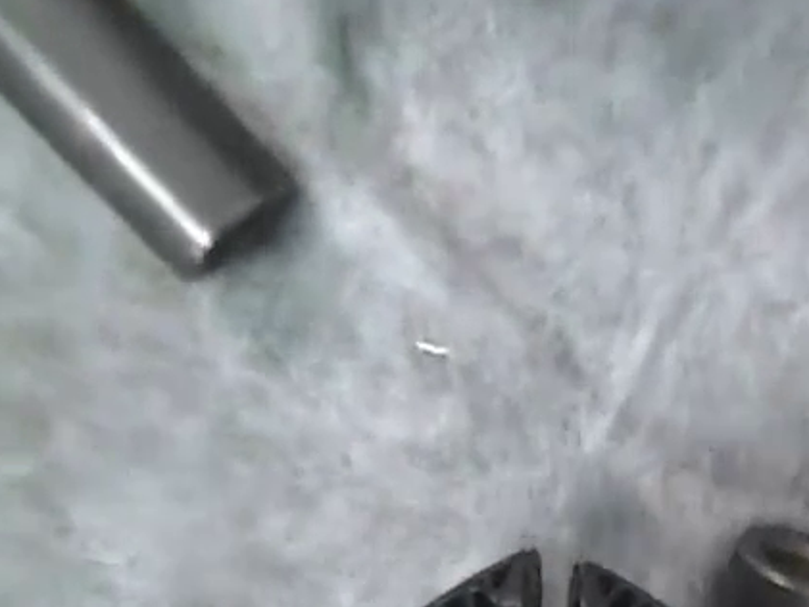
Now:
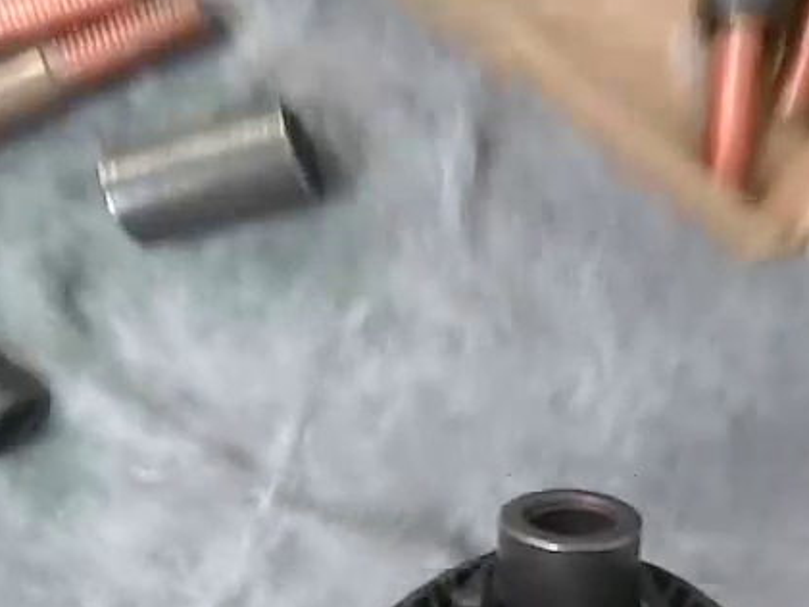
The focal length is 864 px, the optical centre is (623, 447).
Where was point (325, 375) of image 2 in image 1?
[712, 251]
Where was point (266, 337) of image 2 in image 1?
[637, 173]
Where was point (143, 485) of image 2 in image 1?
[420, 358]
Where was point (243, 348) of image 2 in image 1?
[599, 184]
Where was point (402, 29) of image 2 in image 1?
out of view
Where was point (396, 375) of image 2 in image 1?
out of view
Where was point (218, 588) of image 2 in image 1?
[498, 517]
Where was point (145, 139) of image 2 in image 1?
out of view
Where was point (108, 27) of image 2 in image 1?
out of view
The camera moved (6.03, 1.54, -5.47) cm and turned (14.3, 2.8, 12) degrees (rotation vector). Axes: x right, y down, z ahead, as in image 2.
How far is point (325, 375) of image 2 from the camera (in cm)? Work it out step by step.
Match in image 1: (712, 251)
Lens distortion: small
Without the rotation = (712, 251) rotated by (-14.3, -2.8, -12) degrees = (649, 459)
Parallax in x = 649 - 325 = 324 px
Pixels from centre = 649 - 623 = 26 px
Depth = (focal length * move right - pixels from centre * move ahead) / parallax = (864 * 6.03 - 26 * (-5.47)) / 324 = (5209.92 - (-142.22)) / 324 = 5352.14 / 324 = 16.5 cm
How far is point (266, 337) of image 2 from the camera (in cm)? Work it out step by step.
Match in image 1: (637, 173)
Lens distortion: small
Without the rotation = (637, 173) rotated by (-14.3, -2.8, -12) degrees = (562, 403)
Parallax in x = 562 - 266 = 296 px
Pixels from centre = 562 - 623 = -61 px
Depth = (focal length * move right - pixels from centre * move ahead) / parallax = (864 * 6.03 - (-61) * (-5.47)) / 296 = (5209.92 - 333.67) / 296 = 4876.25 / 296 = 16.5 cm
